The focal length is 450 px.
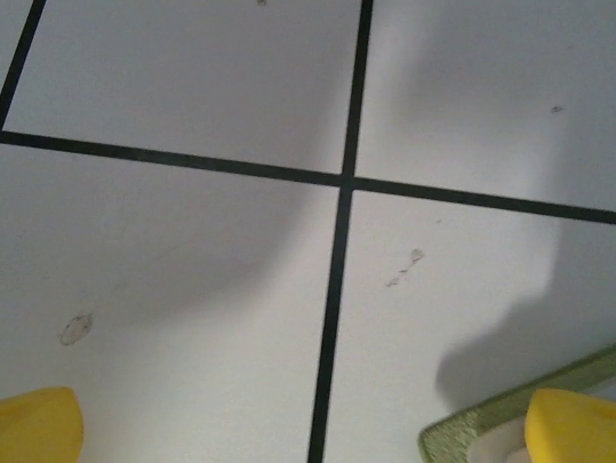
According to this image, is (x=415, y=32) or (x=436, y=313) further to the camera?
(x=415, y=32)

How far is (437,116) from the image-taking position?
0.131 metres

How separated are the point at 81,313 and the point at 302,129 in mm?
76

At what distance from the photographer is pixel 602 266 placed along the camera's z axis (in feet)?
0.394

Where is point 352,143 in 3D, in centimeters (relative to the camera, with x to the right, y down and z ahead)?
(1.2, -2.5, 12.8)

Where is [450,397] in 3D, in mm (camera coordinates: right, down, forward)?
(35, 40, 109)

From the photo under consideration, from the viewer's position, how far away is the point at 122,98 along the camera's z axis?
12.9 cm

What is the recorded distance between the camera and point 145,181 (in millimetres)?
122

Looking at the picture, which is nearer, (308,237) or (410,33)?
(308,237)

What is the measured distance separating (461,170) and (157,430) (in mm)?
103

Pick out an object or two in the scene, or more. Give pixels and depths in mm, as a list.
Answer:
- white tiled tabletop (185, 292): 114 mm

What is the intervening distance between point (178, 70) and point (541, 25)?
0.111 meters

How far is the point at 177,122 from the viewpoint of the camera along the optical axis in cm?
12.7

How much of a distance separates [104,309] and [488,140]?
113 millimetres

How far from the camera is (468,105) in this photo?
133mm

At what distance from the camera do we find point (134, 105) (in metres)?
0.128

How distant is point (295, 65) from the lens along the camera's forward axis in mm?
134
